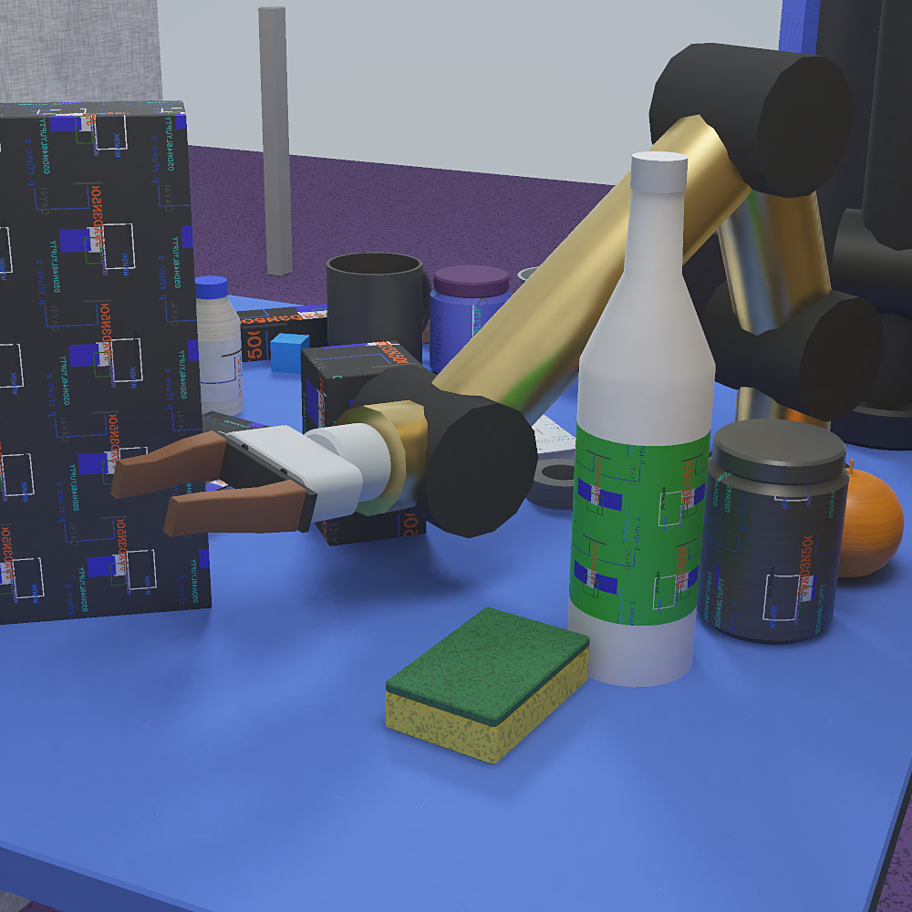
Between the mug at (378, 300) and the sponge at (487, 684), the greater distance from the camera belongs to the mug.
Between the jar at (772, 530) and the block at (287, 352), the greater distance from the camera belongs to the block.
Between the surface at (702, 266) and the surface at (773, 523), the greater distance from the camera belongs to the surface at (702, 266).
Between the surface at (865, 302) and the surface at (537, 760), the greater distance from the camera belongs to the surface at (865, 302).
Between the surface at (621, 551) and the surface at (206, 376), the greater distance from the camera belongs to the surface at (206, 376).
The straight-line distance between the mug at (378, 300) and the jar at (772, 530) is 56.5 centimetres.
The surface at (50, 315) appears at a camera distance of 85.7 centimetres.
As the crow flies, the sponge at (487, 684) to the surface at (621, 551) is 10.8 centimetres.
